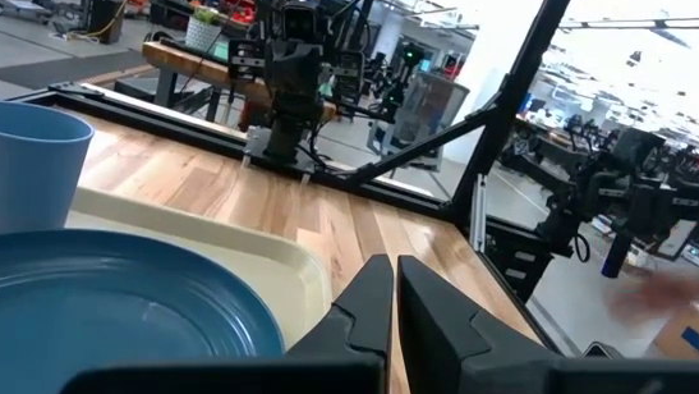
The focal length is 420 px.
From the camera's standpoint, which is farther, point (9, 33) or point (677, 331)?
point (9, 33)

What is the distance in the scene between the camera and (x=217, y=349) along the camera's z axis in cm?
31.1

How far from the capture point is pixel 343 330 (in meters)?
0.07

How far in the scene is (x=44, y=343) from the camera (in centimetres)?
26.6

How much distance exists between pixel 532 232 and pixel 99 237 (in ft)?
2.66

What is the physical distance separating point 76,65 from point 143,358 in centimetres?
450.5

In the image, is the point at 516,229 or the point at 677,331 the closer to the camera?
the point at 516,229

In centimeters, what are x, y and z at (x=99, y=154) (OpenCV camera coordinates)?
(-33.9, -5.8, 57.2)

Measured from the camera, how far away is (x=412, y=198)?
823 millimetres

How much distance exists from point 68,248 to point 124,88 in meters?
2.36

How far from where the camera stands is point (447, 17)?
481.6cm

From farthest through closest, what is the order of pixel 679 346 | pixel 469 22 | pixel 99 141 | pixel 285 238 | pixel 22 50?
pixel 469 22 → pixel 22 50 → pixel 679 346 → pixel 99 141 → pixel 285 238

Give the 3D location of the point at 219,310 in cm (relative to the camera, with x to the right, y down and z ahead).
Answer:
(-10.8, 9.4, 34.7)

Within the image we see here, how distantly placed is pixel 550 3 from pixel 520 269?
51.0 centimetres

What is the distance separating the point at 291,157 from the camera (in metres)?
0.75

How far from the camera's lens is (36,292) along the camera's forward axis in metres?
0.30

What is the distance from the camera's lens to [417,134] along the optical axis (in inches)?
122.17

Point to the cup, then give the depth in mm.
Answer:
(21,163), 300 mm
